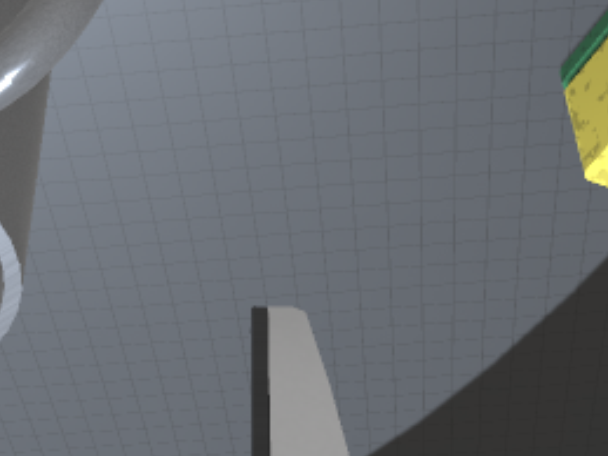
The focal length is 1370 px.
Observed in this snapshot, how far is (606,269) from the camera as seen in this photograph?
1.245 feet

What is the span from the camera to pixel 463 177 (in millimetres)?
350

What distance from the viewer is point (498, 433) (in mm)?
440

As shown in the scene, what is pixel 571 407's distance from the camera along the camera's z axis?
430 mm
